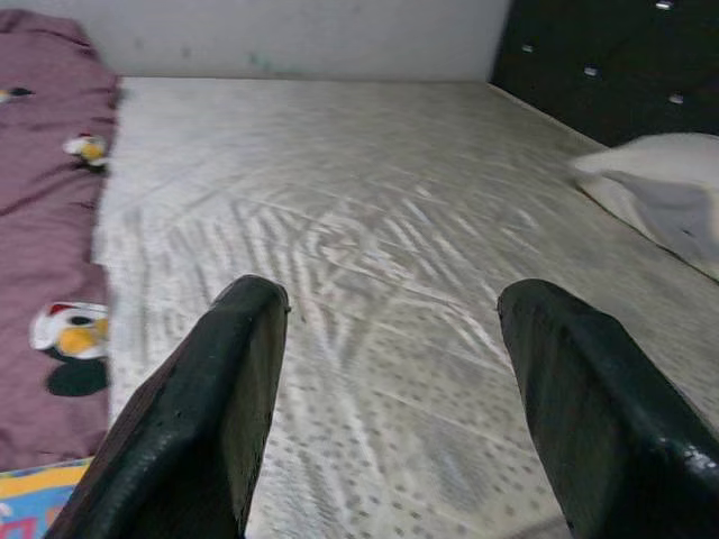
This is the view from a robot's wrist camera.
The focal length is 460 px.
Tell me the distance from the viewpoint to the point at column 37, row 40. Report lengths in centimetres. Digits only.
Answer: 104.8
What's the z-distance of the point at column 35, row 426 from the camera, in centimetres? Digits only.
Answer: 41.6
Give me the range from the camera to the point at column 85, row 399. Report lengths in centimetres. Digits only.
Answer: 45.1
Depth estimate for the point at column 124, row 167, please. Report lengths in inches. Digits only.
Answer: 33.1
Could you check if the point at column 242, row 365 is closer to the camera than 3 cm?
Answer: nope
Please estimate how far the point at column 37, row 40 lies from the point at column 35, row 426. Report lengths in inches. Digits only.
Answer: 39.6
